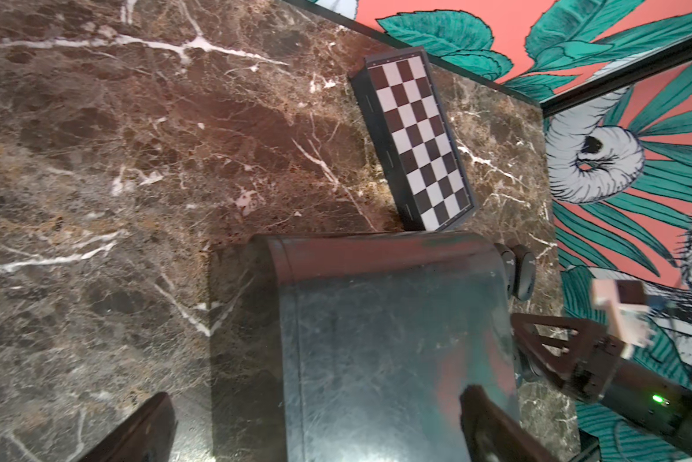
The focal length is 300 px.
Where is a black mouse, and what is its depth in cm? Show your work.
Pixel: (524, 258)
Edge pixels: (523, 245), (525, 300)
Size in the image = √((525 - 523)² + (300 - 245)²) = 55 px
Real size ≈ 9.4 cm
Depth = focal length × real size / size in the image = 300 × 9.4 / 55 = 51.3 cm
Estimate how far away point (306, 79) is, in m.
0.379
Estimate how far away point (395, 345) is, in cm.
17.0
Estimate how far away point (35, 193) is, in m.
0.241
